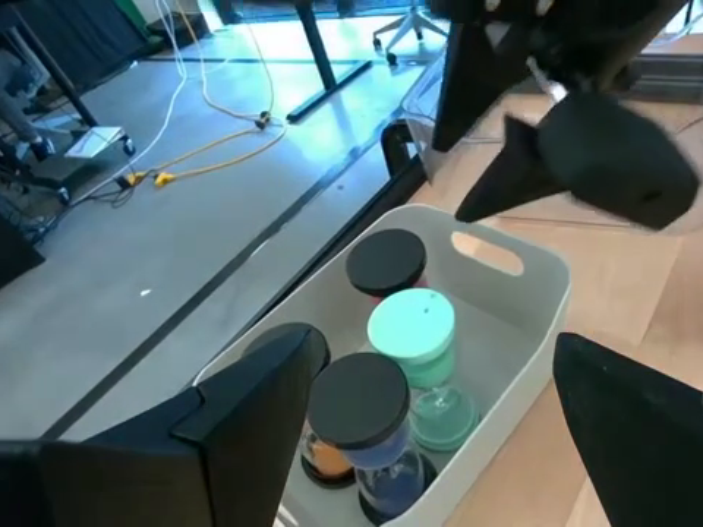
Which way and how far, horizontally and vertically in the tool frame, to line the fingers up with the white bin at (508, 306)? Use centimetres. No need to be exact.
7 cm to the right / 8 cm down.

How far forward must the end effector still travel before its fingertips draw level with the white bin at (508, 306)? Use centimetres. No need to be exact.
Roughly 21 cm.

